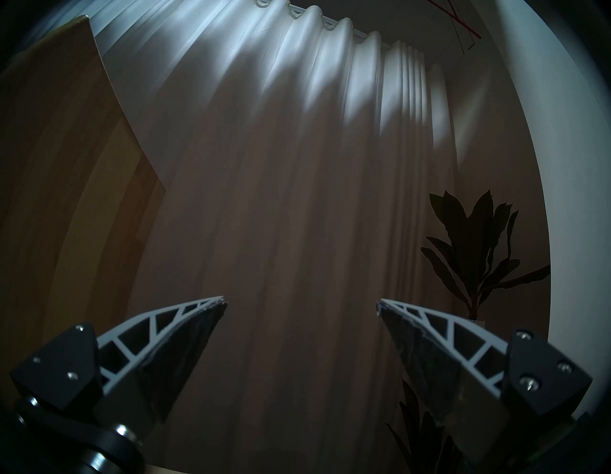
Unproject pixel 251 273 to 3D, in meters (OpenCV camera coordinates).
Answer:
(-0.191, 0.144, 0.867)

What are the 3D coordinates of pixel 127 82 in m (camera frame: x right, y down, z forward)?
(-0.800, -0.697, 0.880)

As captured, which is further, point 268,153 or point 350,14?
point 350,14

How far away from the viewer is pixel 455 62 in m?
1.658

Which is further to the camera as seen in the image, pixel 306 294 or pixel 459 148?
pixel 459 148

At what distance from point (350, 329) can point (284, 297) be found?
30.1 centimetres

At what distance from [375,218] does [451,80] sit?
65.05 inches

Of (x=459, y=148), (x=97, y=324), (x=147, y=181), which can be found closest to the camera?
(x=97, y=324)

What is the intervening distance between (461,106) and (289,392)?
2.063 metres

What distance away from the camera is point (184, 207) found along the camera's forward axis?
2.869 ft

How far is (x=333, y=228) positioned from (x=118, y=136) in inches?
34.02

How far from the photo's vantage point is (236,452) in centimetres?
70.1

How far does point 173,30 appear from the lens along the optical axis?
40.27 inches

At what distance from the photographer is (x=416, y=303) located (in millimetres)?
1012

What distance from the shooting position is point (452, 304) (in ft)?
3.598

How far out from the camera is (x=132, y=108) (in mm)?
874

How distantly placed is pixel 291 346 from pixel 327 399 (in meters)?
0.249

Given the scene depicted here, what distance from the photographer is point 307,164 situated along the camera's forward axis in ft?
3.313

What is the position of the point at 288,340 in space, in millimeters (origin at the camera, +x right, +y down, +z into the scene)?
(-51, 388, 837)

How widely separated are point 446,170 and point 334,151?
0.741 metres

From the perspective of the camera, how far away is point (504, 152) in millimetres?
1085

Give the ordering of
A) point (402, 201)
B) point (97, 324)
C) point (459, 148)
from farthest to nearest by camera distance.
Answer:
point (459, 148)
point (402, 201)
point (97, 324)

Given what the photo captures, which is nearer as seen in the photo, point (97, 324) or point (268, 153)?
point (97, 324)
